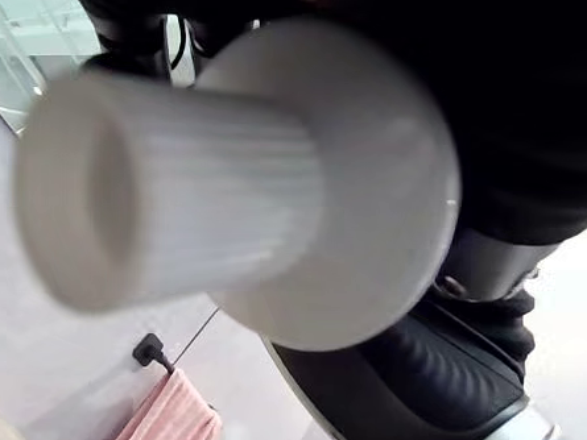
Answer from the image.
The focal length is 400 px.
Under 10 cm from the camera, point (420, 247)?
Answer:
yep
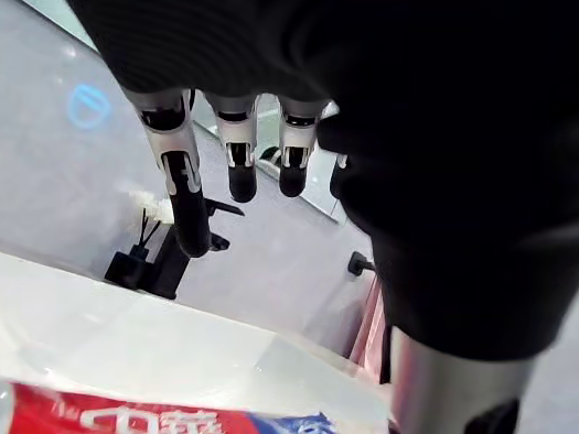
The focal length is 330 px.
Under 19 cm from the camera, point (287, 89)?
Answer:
yep
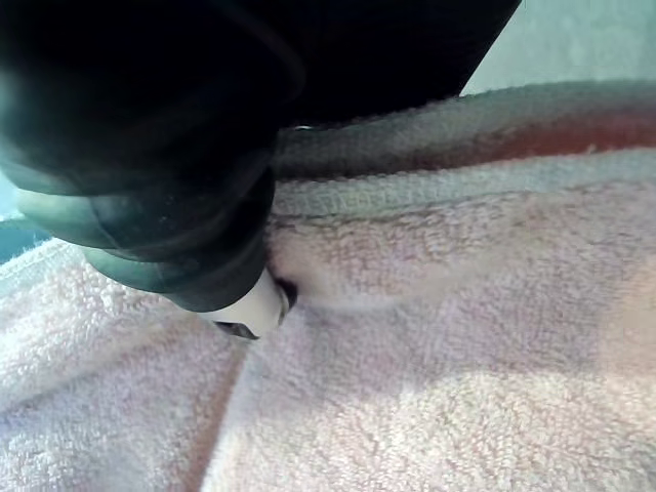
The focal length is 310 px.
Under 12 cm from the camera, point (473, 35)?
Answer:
yep
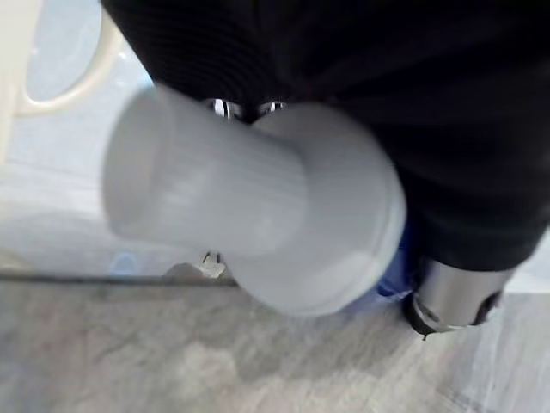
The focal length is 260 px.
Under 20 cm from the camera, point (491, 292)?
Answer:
yep
